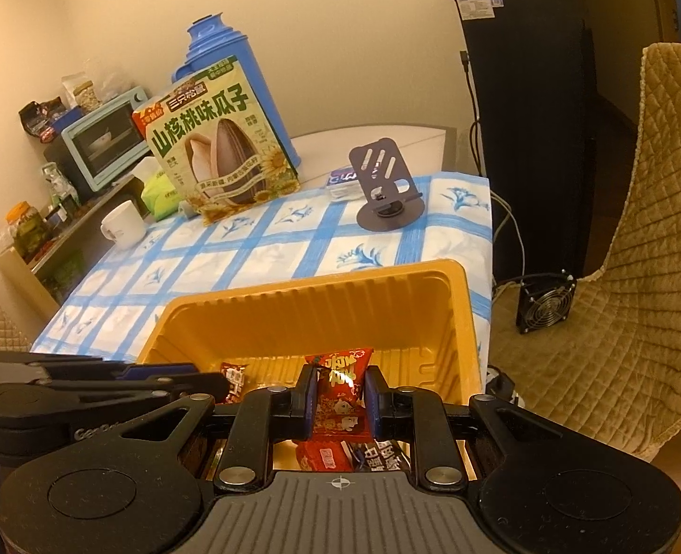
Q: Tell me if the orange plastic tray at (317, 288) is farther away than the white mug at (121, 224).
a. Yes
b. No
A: b.
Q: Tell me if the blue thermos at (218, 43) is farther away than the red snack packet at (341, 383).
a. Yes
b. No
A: a.
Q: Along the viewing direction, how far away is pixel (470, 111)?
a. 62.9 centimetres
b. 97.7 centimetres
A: b.
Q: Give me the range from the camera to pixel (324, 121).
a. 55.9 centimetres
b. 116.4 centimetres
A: b.
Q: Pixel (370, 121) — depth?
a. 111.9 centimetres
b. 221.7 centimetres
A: a.
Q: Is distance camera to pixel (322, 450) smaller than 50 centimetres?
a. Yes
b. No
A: a.
